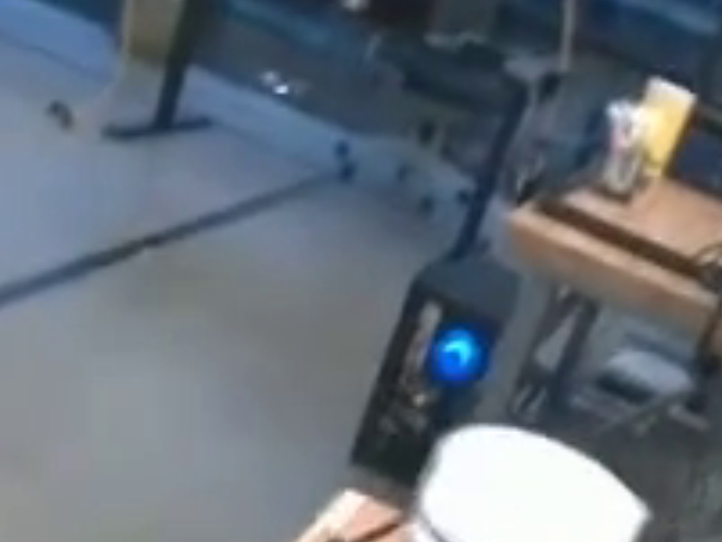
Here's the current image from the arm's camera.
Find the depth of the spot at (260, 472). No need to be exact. about 2.7 m
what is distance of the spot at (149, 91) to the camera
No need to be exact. about 5.2 m
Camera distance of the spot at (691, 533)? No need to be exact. about 2.8 m
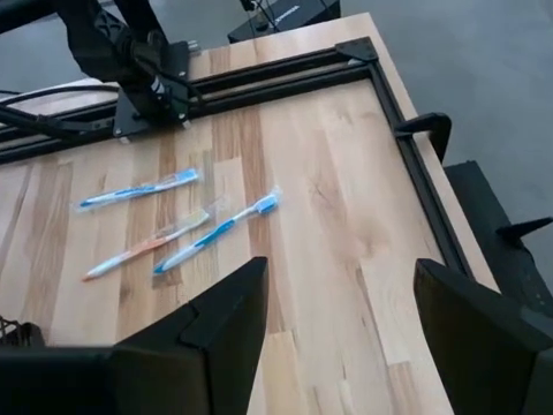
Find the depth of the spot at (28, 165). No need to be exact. about 0.7 m
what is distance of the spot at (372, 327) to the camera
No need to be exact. about 0.4 m
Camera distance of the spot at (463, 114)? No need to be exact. about 1.6 m
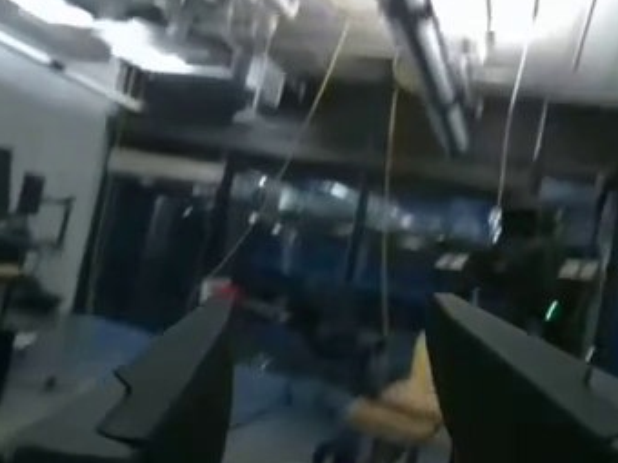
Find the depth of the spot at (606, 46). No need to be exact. about 3.7 m
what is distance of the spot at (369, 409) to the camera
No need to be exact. about 2.1 m
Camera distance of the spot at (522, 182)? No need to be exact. about 4.6 m
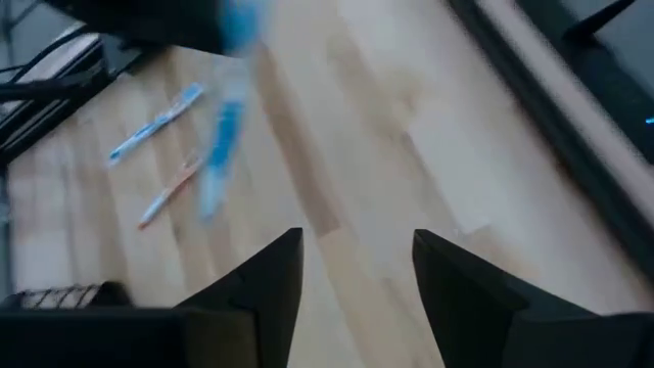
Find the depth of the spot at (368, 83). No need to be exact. about 0.4 m
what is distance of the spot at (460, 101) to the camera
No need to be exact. about 0.3 m
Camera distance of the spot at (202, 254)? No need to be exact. about 0.4 m
